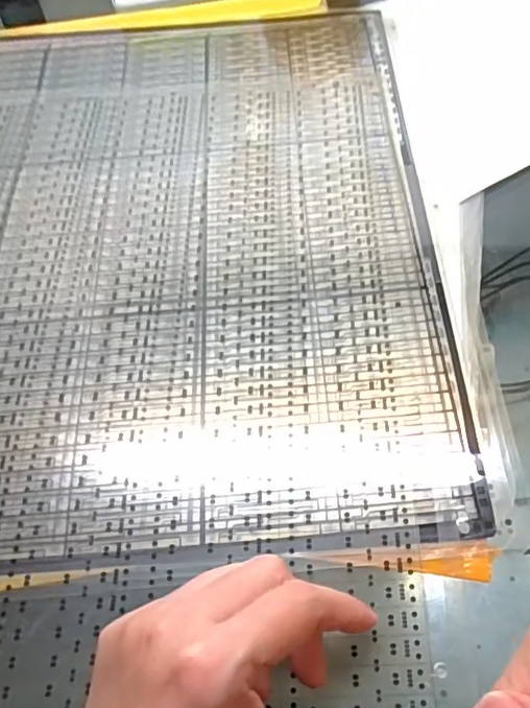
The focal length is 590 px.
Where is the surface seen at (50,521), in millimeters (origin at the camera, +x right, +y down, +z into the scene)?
(-96, 77, 265)

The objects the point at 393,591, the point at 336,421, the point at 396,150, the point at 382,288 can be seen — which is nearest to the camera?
the point at 393,591

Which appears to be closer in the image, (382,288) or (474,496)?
(474,496)

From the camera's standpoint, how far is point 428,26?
488 millimetres

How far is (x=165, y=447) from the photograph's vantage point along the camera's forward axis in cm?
27.9

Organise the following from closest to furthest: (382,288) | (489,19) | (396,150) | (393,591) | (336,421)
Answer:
(393,591) → (336,421) → (382,288) → (396,150) → (489,19)

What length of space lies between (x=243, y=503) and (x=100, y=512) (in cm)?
6.5

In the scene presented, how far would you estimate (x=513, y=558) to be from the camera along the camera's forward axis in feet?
1.285

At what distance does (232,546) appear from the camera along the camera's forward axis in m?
0.248

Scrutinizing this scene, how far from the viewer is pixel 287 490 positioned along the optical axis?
0.258 meters

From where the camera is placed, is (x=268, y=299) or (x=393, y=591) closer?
(x=393, y=591)

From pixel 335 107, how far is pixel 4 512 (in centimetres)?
33.4

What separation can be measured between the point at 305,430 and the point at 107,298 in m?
0.141

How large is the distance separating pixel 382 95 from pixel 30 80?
25.9 cm

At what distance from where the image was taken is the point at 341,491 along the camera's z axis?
254 millimetres

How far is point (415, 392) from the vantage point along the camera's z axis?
0.282m

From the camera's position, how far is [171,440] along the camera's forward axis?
0.922 feet

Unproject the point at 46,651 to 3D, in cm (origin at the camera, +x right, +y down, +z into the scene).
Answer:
(-8.9, 12.2, 23.2)

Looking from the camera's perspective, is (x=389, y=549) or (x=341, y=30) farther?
(x=341, y=30)

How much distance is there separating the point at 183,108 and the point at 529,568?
0.408 meters

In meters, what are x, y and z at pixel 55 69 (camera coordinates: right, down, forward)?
(-0.153, -0.206, 0.492)

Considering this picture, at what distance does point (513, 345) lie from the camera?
0.511m

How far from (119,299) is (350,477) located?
167mm
